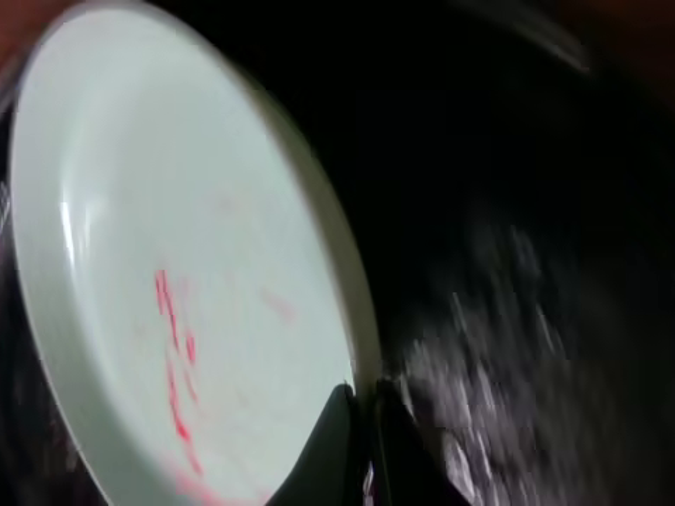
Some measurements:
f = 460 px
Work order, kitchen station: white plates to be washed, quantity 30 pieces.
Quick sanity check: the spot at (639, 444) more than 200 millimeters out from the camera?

No

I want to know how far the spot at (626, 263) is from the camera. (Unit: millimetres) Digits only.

138

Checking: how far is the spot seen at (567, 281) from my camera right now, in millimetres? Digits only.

144

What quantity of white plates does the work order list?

30 pieces

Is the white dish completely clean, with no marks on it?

No, it has red marks on its surface.

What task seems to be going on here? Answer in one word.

Dishwashing

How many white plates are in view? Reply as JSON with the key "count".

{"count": 1}

